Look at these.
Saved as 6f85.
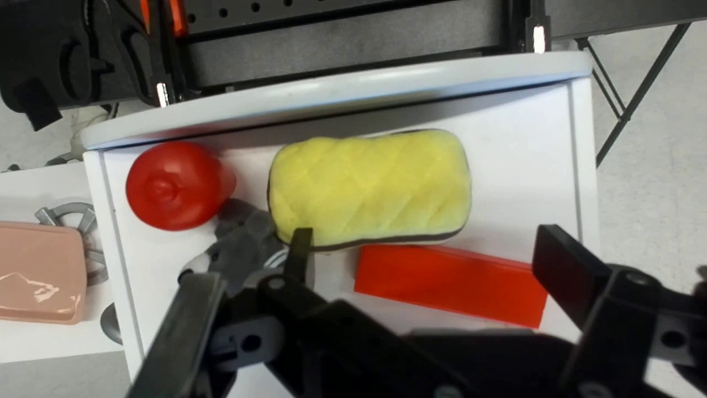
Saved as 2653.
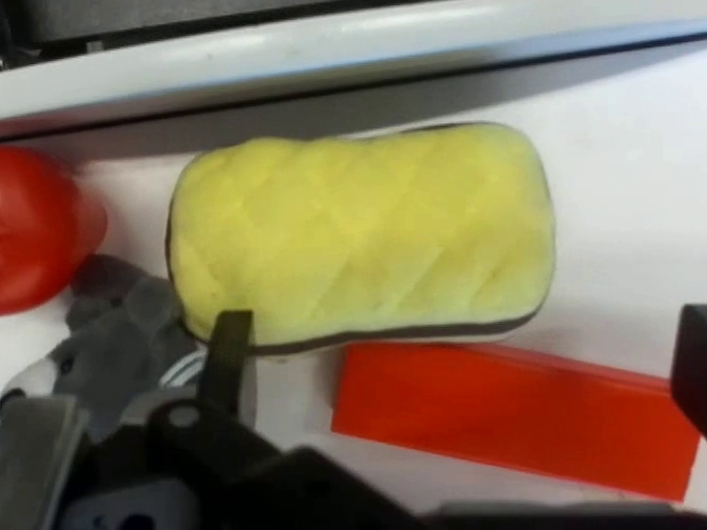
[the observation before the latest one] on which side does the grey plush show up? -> left
